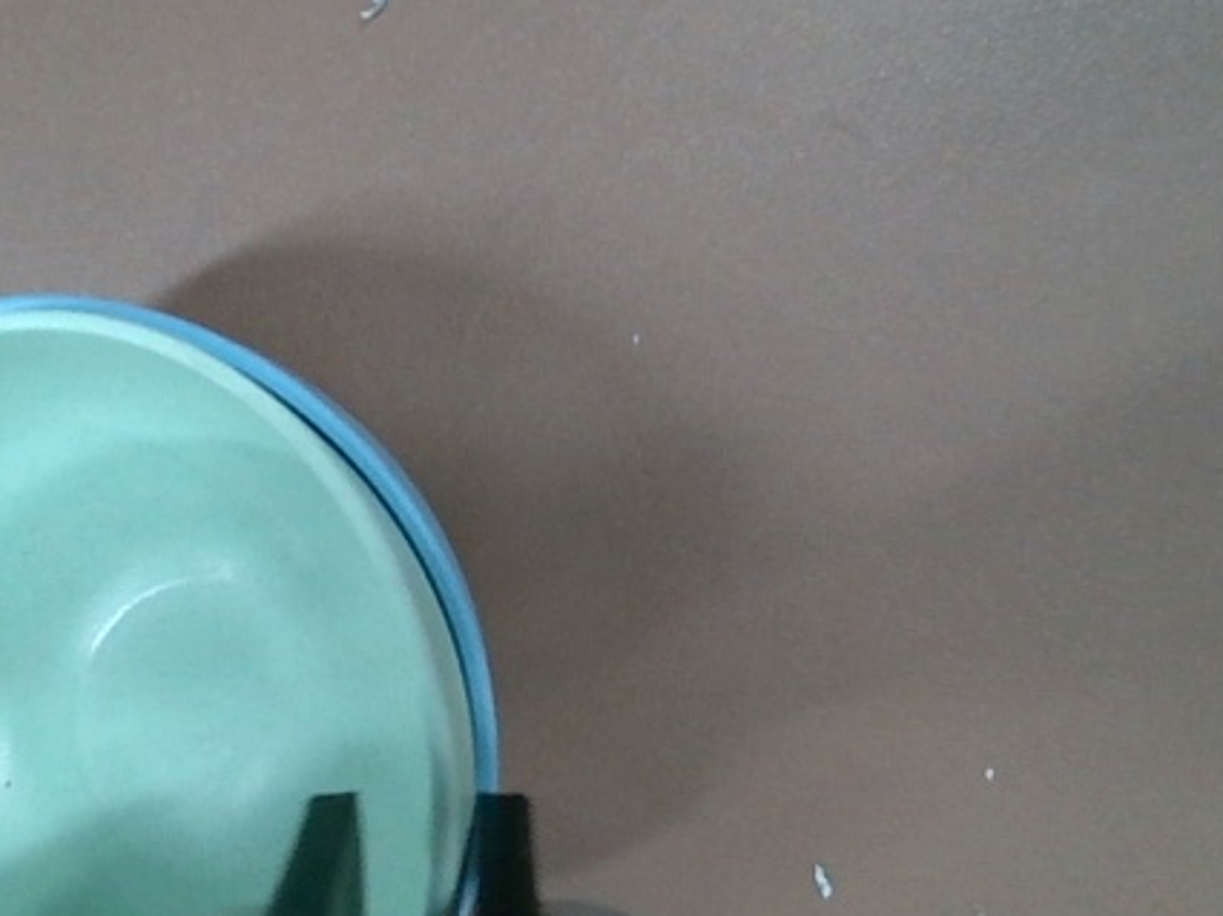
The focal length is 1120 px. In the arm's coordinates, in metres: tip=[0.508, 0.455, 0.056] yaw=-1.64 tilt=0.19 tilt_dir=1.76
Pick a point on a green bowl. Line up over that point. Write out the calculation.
Green bowl: at (24, 676)
Going straight down, the gripper lands at: (416, 856)
Offset right in the image ≈ -0.081 m
Offset up in the image ≈ 0.013 m
Image right, in the arm's axes = (cos(yaw), sin(yaw)) = (cos(-1.64), sin(-1.64)) = (-0.069, -0.998)
Image up, in the arm's axes = (-sin(yaw), cos(yaw)) = (0.998, -0.069)
Move = offset right · image right + offset up · image up = -0.081 · (-0.069, -0.998) + 0.013 · (0.998, -0.069) = (0.019, 0.080) m
New position = tip + move = (0.508, 0.455) + (0.019, 0.080) = (0.527, 0.535) m
Distance to move = √(0.019² + 0.080²) = 0.082 m
Lined up before moving (within 0.02 m)? 0.082 ≥ 0.02, so no
